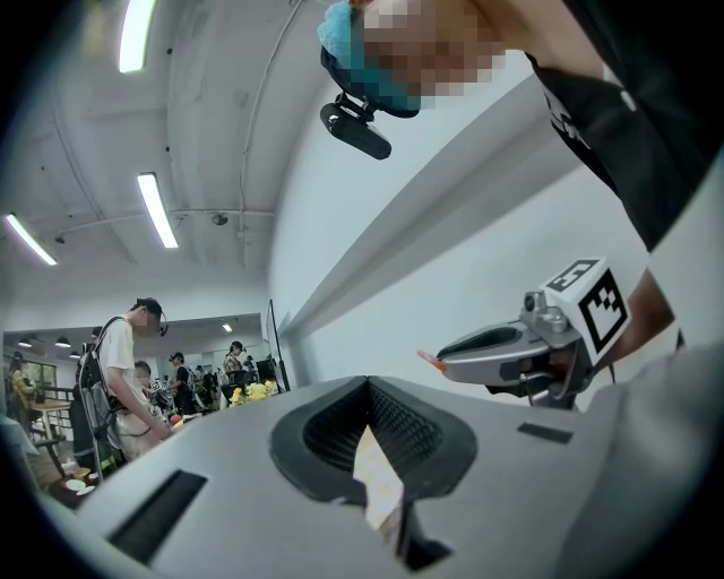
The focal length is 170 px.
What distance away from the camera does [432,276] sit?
53.9 cm

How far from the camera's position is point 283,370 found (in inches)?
51.22

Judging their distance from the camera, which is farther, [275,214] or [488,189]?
[275,214]

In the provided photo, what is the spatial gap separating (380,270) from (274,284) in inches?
79.07

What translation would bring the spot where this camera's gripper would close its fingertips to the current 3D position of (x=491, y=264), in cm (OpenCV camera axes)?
(33.0, -12.5, 27.8)

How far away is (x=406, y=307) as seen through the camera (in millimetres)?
637

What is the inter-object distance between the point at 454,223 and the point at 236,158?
7.490 ft

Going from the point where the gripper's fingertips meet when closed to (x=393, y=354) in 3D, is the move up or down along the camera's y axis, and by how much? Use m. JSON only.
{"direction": "down", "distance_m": 0.225}

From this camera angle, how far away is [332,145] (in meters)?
0.730

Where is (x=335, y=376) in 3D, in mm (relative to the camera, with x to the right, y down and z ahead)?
(-219, 656, 1222)

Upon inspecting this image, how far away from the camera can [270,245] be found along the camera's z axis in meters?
2.378

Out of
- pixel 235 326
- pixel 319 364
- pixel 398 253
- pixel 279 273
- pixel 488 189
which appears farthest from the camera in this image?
pixel 235 326

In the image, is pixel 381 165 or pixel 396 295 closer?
pixel 381 165

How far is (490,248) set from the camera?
0.386m

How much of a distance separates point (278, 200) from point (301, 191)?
1.019 metres

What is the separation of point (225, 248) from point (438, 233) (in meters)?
3.422

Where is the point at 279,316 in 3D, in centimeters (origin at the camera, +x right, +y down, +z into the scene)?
(-105.1, 31.6, 199.9)

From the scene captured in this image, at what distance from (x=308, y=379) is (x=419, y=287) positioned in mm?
1887

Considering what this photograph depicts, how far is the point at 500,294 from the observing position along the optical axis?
37.5 centimetres

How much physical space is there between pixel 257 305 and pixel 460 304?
11.386ft

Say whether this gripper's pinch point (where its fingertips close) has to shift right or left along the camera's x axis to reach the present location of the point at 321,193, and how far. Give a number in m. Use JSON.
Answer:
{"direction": "left", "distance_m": 0.233}

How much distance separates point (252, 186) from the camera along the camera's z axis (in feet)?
5.270

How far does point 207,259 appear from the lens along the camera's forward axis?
2.544 meters

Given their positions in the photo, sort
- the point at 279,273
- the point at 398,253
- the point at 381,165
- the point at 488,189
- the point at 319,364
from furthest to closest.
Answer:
1. the point at 279,273
2. the point at 319,364
3. the point at 398,253
4. the point at 381,165
5. the point at 488,189

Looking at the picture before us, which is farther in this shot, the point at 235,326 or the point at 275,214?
the point at 235,326

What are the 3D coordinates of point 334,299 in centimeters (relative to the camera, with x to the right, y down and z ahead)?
(-19.4, 5.4, 110.3)

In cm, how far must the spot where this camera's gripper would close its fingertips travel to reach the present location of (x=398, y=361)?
64.2
